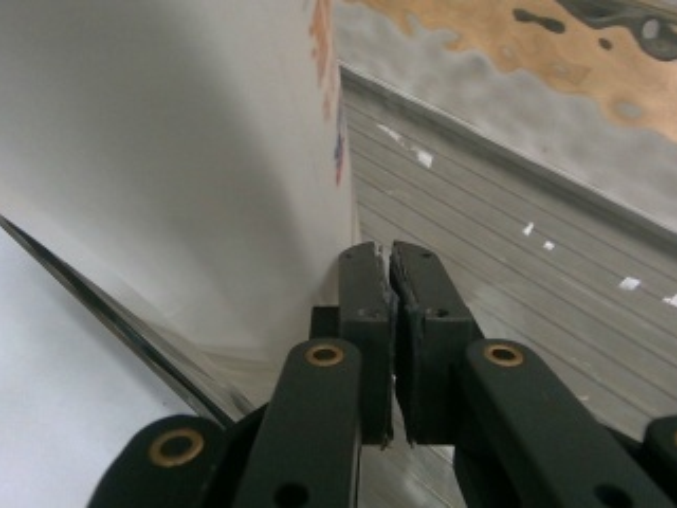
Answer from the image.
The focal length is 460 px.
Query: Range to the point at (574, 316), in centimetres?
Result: 16.2cm
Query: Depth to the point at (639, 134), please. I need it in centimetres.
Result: 15.3cm
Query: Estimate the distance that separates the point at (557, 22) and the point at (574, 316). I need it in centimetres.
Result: 9.8cm
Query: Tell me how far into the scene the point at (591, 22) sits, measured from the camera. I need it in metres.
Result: 0.137m
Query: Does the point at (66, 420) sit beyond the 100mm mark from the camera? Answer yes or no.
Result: yes
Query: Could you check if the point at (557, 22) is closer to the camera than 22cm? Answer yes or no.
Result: yes
